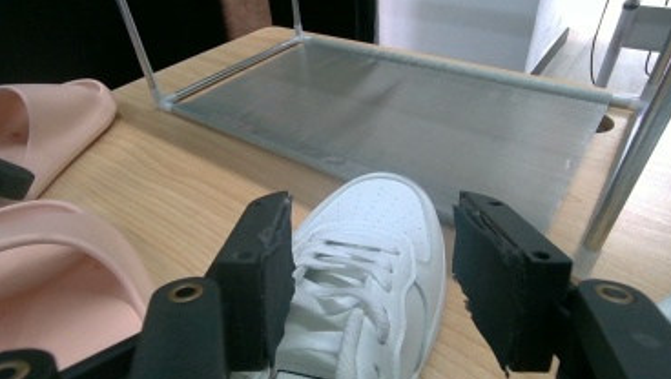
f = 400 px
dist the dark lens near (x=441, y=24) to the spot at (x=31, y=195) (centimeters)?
Not visible.
In terms of distance to the camera, which is greater: the spot at (x=451, y=286) or the spot at (x=92, y=370)?
spot at (x=451, y=286)
From the camera's point of view, which is nearer: the spot at (x=332, y=8) or the rack leg near (x=639, y=137)?
rack leg near (x=639, y=137)
